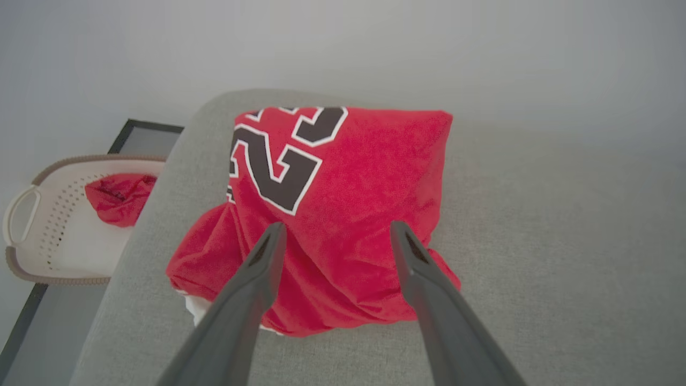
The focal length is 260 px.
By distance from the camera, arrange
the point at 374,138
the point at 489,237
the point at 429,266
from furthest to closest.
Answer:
the point at 489,237
the point at 374,138
the point at 429,266

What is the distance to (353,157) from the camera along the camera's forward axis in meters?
0.19

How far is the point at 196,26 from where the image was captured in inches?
17.25

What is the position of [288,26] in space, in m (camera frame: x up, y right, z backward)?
(0.255, -0.085, -0.417)

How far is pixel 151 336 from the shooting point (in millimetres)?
208

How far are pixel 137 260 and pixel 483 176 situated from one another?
355 millimetres

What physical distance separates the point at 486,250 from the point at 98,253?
2.126 feet

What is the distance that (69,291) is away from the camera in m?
0.48

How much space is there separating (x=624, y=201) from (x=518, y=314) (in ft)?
0.68

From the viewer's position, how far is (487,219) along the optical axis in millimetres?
262

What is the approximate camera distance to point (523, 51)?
40.2 cm

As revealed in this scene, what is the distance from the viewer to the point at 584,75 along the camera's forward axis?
42.2 centimetres

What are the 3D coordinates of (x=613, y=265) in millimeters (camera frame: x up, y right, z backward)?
(-79, 270, -249)

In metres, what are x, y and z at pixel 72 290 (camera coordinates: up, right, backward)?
(-0.202, -0.518, -0.482)

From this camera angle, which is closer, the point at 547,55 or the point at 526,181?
the point at 526,181

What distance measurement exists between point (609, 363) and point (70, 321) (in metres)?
0.77

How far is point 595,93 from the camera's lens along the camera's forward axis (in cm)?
45.1

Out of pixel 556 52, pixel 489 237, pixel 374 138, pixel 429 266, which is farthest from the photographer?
pixel 556 52

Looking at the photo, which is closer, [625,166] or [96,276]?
[625,166]

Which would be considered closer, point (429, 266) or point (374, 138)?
point (429, 266)

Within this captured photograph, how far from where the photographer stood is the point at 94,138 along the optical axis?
60.0 cm

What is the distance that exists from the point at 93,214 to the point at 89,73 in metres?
0.31

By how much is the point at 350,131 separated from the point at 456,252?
15.2 cm
